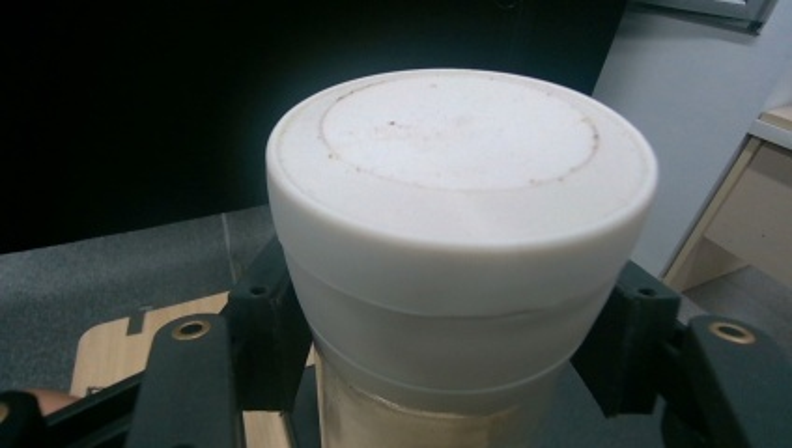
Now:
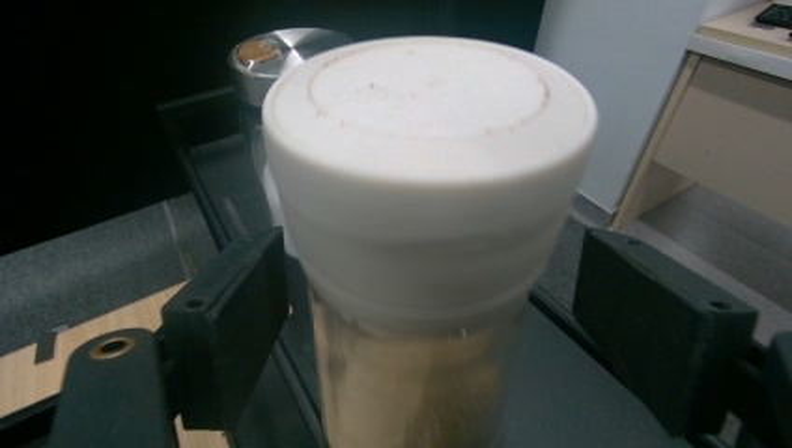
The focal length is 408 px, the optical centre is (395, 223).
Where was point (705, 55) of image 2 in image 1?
[766, 140]
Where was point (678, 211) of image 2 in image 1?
[728, 293]
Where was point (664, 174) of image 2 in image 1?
[714, 252]
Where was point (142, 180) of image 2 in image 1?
[211, 189]
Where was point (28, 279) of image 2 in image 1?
[96, 264]
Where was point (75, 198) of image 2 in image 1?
[151, 197]
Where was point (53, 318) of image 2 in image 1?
[111, 303]
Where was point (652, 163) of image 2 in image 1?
[703, 239]
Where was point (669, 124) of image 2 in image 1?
[723, 202]
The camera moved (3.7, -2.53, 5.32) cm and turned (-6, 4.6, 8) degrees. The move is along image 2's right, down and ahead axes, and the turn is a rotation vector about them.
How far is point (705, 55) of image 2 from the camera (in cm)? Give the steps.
Match in image 1: (766, 140)
Lens distortion: small
Corrected for the turn = (766, 140) rotated by (6, -4.6, -8) degrees = (704, 54)
Shift in x = 704 - 705 = -1 px, too small to triangulate
Estimated depth ≈ 126.6 cm
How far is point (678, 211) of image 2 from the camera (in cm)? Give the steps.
Match in image 1: (728, 293)
Lens distortion: small
Corrected for the turn = (728, 293) rotated by (6, -4.6, -8) degrees = (678, 205)
Shift in y = 205 - 211 = -6 px, too small to triangulate
Estimated depth ≈ 171.6 cm
